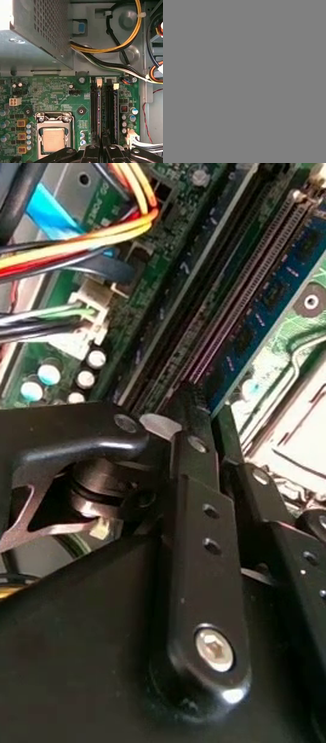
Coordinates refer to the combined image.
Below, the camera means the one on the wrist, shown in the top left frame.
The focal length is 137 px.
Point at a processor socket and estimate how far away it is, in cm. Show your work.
Location: (53, 139)
Edge pixels: (37, 135), (74, 133)
Size in pixels = √((74 - 37)² + (135 - 133)²) = 37 px
Actual size ≈ 5.0 cm
Depth = focal length × actual size / size in pixels = 137 × 5.0 / 37 = 18.5 cm
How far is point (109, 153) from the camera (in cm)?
10.1
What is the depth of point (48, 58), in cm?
10.7
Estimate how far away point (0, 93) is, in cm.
19.1
